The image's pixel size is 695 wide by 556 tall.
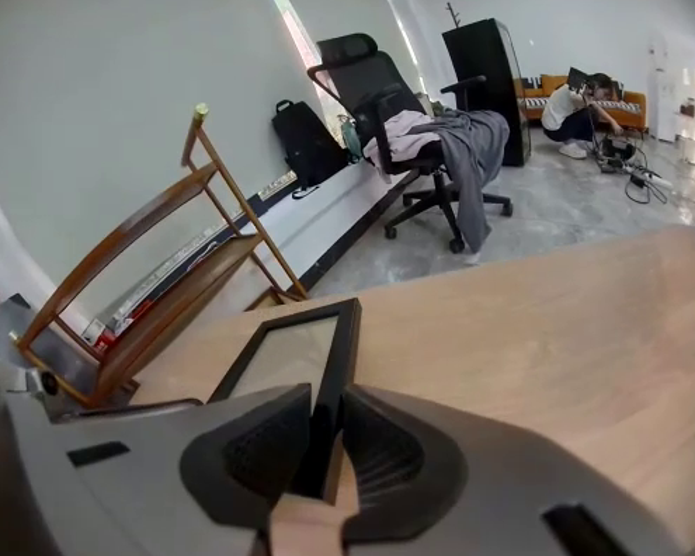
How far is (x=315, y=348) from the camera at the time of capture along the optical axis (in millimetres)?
145

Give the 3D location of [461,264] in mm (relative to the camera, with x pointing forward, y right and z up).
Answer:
(874, 493, 58)

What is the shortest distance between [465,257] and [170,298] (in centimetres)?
116.3

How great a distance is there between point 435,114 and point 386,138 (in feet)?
6.134

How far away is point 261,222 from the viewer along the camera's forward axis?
3.262 feet

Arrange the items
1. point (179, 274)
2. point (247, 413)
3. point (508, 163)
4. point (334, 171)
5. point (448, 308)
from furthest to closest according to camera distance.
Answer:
1. point (508, 163)
2. point (334, 171)
3. point (179, 274)
4. point (448, 308)
5. point (247, 413)

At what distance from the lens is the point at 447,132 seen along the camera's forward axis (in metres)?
0.615

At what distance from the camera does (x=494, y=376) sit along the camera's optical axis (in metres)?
0.127

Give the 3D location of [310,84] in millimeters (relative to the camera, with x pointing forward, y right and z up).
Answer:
(1109, -211, 1280)

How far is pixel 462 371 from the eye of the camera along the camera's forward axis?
14.0cm

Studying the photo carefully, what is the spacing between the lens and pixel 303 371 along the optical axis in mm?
134

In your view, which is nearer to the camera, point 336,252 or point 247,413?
point 247,413

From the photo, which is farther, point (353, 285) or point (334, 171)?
point (334, 171)

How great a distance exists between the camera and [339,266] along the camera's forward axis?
1.197m

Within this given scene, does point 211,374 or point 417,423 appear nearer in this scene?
point 417,423

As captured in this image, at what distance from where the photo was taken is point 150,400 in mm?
223

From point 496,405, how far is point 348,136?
1.419 meters

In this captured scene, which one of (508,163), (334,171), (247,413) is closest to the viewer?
(247,413)

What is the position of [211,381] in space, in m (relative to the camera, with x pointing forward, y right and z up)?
(0.218, -0.168, -0.130)

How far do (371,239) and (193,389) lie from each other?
1181 mm

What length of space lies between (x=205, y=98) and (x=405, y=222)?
50.44 inches

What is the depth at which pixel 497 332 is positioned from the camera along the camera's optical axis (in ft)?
0.494

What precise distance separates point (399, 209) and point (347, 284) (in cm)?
72.3
